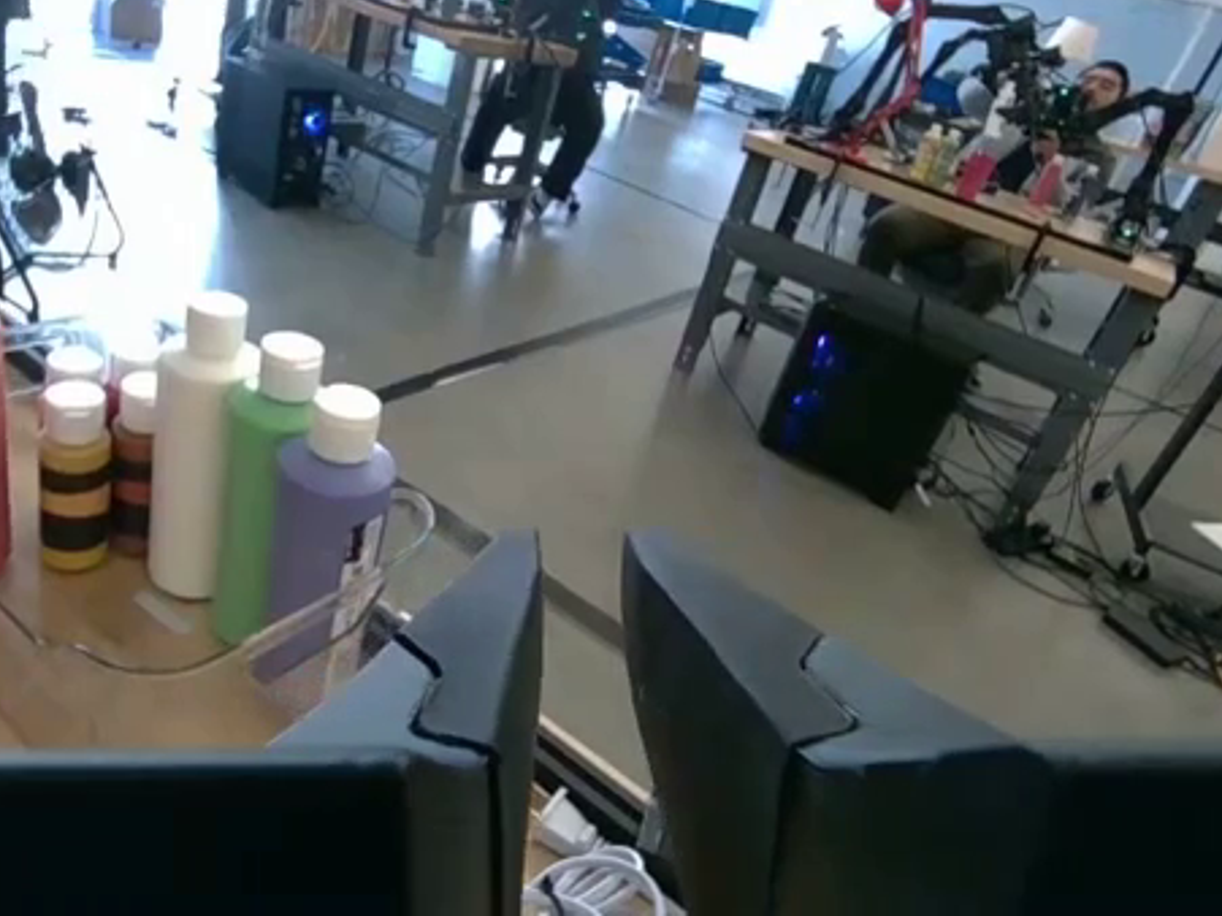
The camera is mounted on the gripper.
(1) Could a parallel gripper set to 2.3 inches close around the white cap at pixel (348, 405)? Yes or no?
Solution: Yes
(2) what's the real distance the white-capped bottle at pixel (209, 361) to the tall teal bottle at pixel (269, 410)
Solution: Roughly 1.8 inches
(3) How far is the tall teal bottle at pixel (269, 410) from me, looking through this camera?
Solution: Roughly 15.1 inches
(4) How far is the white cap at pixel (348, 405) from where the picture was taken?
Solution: Roughly 14.0 inches
